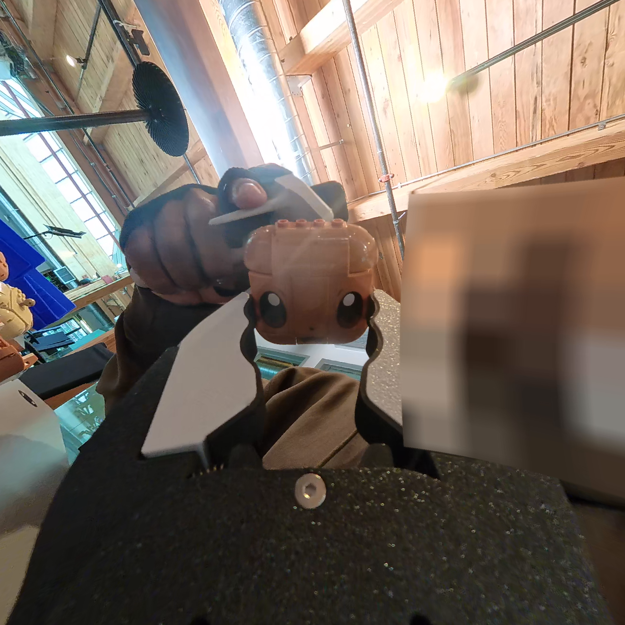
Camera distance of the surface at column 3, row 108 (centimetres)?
Close to 426.0cm.

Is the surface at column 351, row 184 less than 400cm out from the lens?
Yes.

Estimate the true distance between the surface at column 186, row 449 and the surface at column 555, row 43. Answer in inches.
Estimated: 100.0in.

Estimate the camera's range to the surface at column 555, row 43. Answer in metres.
Roughly 1.487m.

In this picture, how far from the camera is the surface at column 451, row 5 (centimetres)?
163.6cm, roughly.

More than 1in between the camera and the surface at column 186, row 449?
Yes.

